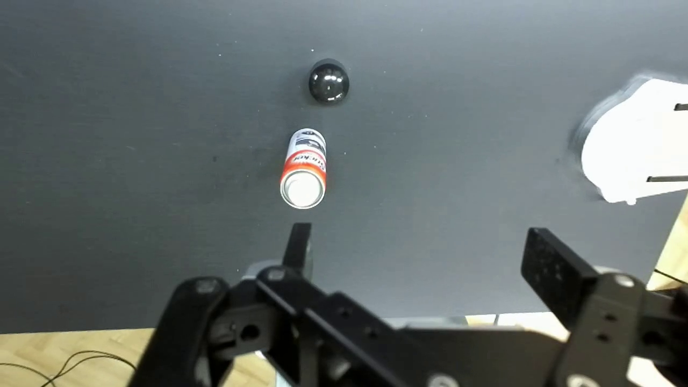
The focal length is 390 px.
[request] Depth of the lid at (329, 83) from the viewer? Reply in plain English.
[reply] The lid at (329, 83) is at a depth of 493 millimeters.
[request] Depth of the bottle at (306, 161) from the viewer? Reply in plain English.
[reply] The bottle at (306, 161) is at a depth of 460 millimeters.
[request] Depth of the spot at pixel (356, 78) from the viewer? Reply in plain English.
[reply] The spot at pixel (356, 78) is at a depth of 537 millimeters.
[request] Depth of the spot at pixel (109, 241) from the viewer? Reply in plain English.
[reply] The spot at pixel (109, 241) is at a depth of 639 millimeters.
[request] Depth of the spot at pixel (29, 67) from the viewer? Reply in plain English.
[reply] The spot at pixel (29, 67) is at a depth of 509 millimeters.
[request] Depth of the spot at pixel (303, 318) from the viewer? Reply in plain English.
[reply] The spot at pixel (303, 318) is at a depth of 91 millimeters.
